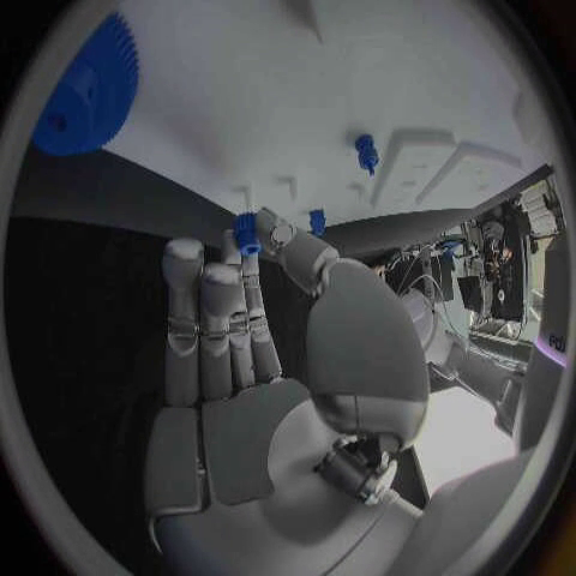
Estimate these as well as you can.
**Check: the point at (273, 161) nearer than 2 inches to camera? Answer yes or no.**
no

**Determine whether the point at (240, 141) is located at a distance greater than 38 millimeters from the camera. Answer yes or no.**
yes

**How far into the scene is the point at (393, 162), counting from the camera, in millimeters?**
96 millimeters

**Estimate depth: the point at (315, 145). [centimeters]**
9.4 centimeters

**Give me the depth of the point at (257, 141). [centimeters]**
8.6 centimeters

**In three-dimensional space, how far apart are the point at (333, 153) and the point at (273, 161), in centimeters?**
4.5 centimeters

